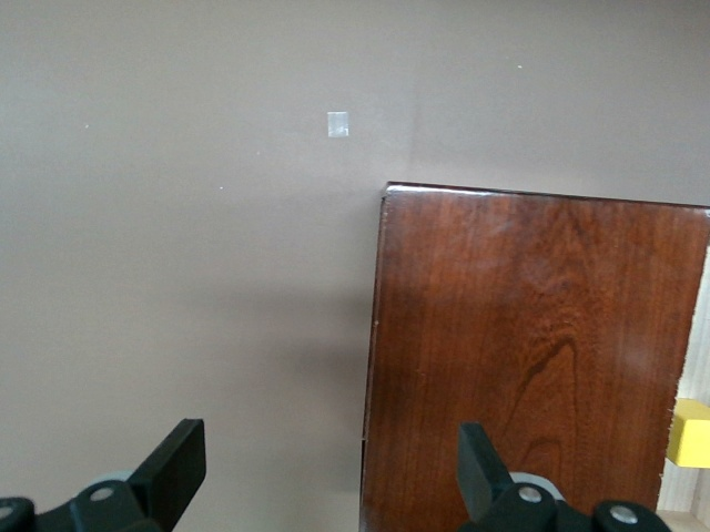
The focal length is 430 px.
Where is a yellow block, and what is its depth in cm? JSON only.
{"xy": [689, 448], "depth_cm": 40.1}
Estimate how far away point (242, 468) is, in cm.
59.7
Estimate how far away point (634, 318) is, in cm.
34.5
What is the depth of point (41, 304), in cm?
56.6
